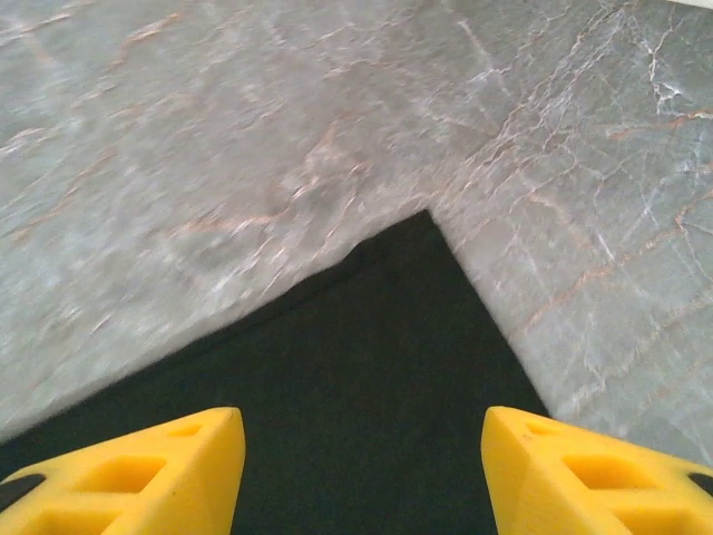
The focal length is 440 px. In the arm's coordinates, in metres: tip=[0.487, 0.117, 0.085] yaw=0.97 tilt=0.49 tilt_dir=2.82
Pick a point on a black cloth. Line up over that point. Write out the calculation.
Black cloth: pixel (364, 378)
Going straight down, the gripper lands at: (388, 363)
Gap right in the image ≈ -0.009 m
Gap up in the image ≈ -0.005 m
Image right, in the arm's axes = (cos(yaw), sin(yaw)) = (cos(0.97), sin(0.97)) = (0.565, 0.825)
Image up, in the arm's axes = (-sin(yaw), cos(yaw)) = (-0.825, 0.565)
Move = gap right * image right + gap up * image up = -0.009 * (0.565, 0.825) + (-0.005) * (-0.825, 0.565) = (-0.001, -0.010) m
Goal = tip + move = (0.487, 0.117) + (-0.001, -0.010) = (0.486, 0.107) m
Length of the move = sqrt((-0.001)^2 + (-0.010)^2) = 0.010 m
Already lined up (within 0.02 m)? 0.010 < 0.02, so yes
